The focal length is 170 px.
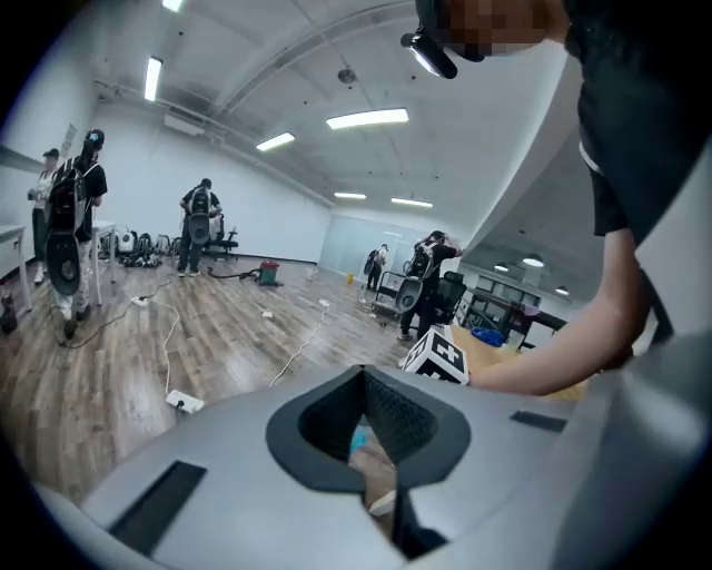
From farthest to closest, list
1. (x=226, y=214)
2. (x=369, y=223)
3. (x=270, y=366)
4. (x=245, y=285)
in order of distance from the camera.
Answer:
1. (x=369, y=223)
2. (x=226, y=214)
3. (x=245, y=285)
4. (x=270, y=366)

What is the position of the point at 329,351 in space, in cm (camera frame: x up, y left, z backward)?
(-68.7, 28.8, -163.2)

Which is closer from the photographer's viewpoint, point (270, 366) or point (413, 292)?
point (270, 366)

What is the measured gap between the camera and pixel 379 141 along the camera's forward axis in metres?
3.17

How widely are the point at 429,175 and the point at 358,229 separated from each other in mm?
3145

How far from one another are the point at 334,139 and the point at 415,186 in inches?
110.38

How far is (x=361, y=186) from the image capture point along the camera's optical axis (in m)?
5.84

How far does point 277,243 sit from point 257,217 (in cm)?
111.4

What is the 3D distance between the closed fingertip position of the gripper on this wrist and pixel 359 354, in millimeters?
1757

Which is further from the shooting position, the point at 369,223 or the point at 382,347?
the point at 369,223

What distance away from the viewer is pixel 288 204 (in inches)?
203.63

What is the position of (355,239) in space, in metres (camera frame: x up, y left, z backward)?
(1.692, 0.101, -6.277)

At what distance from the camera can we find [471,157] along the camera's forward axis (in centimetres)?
265.6

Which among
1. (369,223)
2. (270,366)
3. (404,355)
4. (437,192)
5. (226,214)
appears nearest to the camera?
(270,366)

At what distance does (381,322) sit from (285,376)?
193.8cm

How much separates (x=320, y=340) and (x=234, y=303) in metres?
1.26

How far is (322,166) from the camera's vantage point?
489.3 centimetres

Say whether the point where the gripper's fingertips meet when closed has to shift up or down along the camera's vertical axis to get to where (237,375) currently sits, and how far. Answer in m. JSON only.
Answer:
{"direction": "down", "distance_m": 0.597}

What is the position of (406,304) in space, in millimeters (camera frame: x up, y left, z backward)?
(-274, -651, -2194)

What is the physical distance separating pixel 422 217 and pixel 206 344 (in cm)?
607.7

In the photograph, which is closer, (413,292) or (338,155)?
(413,292)

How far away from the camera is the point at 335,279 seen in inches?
203.96

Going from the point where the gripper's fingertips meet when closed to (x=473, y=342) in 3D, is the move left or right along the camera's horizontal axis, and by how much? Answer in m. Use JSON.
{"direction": "right", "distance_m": 0.562}

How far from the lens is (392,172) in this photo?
14.271 ft

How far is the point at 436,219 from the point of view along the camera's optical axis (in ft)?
16.62

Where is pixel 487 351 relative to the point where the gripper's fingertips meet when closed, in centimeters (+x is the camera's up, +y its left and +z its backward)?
(-25.9, -59.4, -52.5)

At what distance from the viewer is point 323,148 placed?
3.84 metres
